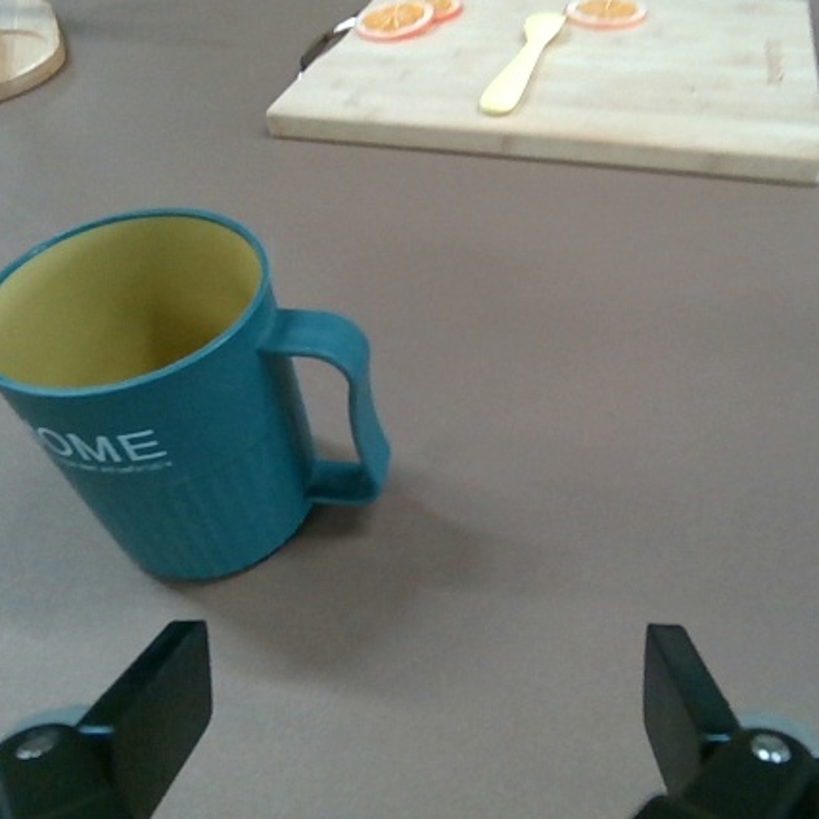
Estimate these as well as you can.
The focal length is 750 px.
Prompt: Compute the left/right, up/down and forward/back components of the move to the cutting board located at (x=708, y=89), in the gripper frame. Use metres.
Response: In the gripper's frame, the offset from the fingertips to the cutting board located at (x=708, y=89) is 0.153 m right, 0.218 m up and 0.309 m forward.

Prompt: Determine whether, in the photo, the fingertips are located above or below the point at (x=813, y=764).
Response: The fingertips appear above the point at (x=813, y=764) in the photo.

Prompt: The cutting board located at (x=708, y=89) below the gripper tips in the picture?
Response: No.

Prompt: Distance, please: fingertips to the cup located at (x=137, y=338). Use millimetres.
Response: approx 165 mm

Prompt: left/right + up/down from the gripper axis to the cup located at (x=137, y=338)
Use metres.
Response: To line the gripper up with the cup located at (x=137, y=338) in its own frame, it should move 0.108 m left and 0.070 m up.

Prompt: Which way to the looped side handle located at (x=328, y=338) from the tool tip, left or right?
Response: Confirmed: left.

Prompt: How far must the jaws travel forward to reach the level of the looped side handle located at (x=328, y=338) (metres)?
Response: The looped side handle located at (x=328, y=338) is 0.054 m ahead.

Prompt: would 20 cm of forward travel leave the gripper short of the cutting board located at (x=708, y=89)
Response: Yes.

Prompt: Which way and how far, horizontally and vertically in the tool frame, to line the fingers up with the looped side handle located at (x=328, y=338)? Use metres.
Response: To line the gripper up with the looped side handle located at (x=328, y=338) in its own frame, it should move 0.031 m left and 0.071 m up.

